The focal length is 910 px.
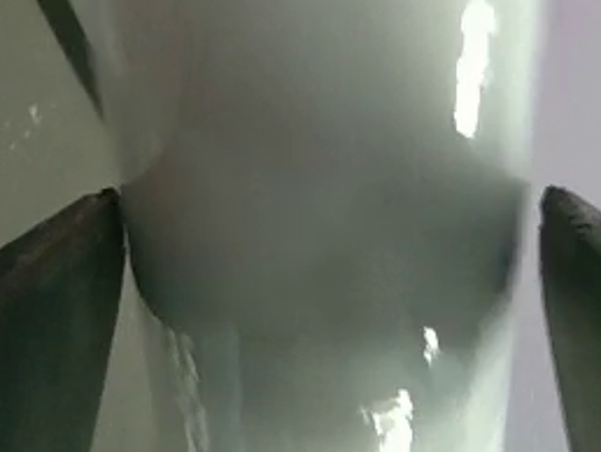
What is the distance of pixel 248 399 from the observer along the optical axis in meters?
0.13

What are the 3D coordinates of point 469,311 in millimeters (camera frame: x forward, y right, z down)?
(125, 23, 11)

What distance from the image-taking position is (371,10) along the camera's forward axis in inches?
3.92

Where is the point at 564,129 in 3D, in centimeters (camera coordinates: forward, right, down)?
(77.4, 22.7, -8.3)

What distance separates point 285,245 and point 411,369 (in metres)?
0.03

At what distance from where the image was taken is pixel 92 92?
51.2 cm

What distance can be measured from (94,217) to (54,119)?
373 millimetres

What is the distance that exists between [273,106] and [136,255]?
0.04m

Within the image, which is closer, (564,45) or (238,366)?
(238,366)

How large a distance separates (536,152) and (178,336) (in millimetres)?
688

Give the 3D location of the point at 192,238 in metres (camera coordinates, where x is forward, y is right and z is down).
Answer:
(0.120, -0.014, 0.001)

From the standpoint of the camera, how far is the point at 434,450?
0.13 metres

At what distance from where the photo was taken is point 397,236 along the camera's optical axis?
115 millimetres

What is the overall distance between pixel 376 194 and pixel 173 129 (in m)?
0.03

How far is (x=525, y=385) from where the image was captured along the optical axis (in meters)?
0.76

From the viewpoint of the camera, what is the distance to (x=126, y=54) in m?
0.11

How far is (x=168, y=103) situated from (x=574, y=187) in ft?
2.30

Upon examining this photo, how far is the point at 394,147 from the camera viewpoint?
4.29 inches

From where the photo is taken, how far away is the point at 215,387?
131 mm
